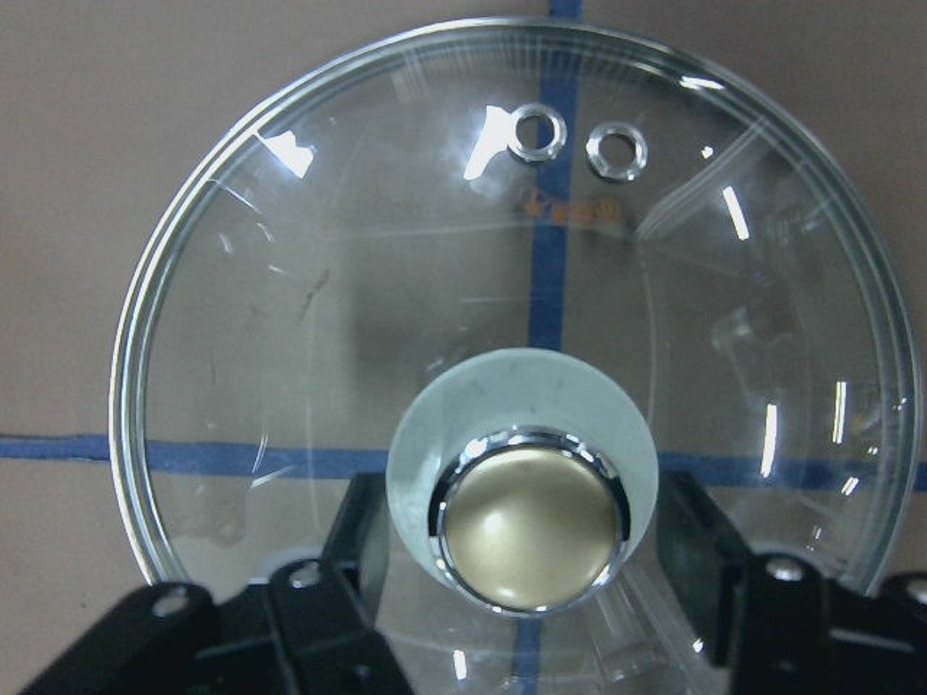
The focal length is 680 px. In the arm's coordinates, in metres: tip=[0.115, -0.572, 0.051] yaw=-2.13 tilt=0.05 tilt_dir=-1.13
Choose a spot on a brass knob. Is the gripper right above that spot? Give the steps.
Brass knob: at (533, 521)
Spot straight below the gripper: (524, 509)
Offset right in the image: about 0.001 m
Offset up in the image: about 0.004 m
Image right, in the arm's axes = (cos(yaw), sin(yaw)) = (cos(-2.13), sin(-2.13)) = (-0.531, -0.848)
Image up, in the arm's axes = (-sin(yaw), cos(yaw)) = (0.848, -0.531)
Move = offset right * image right + offset up * image up = 0.001 * (-0.531, -0.848) + 0.004 * (0.848, -0.531) = (0.003, -0.003) m
New position = tip + move = (0.115, -0.572) + (0.003, -0.003) = (0.118, -0.575) m
Length of the move = sqrt(0.003^2 + (-0.003)^2) = 0.004 m
Lined up (within 0.02 m)? 0.004 < 0.02, so yes
